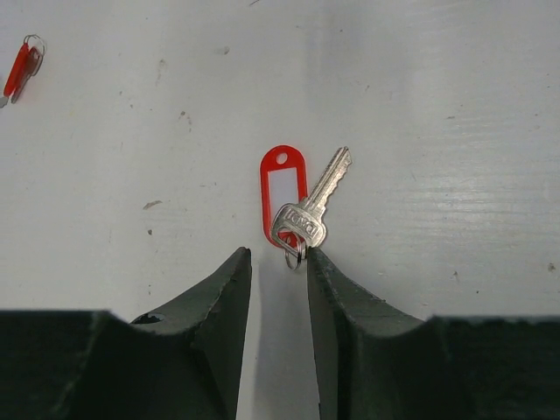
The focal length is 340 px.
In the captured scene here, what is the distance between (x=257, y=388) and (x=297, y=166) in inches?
4.15

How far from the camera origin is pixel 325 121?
158 mm

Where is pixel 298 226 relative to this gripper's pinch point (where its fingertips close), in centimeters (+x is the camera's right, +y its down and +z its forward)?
(0.8, -1.2, 0.8)

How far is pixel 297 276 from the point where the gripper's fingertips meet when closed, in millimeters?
15

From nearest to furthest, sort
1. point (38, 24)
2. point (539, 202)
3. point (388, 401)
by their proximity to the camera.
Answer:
point (388, 401) < point (539, 202) < point (38, 24)

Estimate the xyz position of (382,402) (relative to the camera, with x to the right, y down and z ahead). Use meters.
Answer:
(0.015, 0.028, 0.050)

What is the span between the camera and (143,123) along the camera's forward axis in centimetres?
21.6

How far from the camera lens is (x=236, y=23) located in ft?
0.621

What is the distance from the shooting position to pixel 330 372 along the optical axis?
78 mm

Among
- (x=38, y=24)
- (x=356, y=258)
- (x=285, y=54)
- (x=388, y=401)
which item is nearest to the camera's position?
(x=388, y=401)

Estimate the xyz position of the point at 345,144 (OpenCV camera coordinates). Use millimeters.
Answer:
(29, -30, 153)

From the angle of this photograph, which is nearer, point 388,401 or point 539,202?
point 388,401

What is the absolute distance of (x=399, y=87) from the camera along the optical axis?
144mm

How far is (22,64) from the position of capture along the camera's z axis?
11.13 inches

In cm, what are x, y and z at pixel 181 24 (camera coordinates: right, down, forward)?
(-6.1, -11.7, 21.0)

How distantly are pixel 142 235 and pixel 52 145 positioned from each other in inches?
5.04

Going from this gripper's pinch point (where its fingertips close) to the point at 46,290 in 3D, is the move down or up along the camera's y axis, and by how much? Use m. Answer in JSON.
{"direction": "down", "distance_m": 0.038}

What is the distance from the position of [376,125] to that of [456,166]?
0.120 feet

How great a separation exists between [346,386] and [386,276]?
0.083 meters

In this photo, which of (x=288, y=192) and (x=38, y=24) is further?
(x=38, y=24)

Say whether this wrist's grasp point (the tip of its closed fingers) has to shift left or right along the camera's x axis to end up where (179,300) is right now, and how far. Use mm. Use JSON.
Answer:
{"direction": "left", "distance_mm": 26}

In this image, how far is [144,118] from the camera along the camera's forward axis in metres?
0.216

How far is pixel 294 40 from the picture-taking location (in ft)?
0.560

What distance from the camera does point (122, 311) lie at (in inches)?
8.15

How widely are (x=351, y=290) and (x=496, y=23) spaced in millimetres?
118

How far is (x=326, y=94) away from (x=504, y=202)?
0.284 ft

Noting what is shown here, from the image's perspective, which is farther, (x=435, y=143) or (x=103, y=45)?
(x=103, y=45)
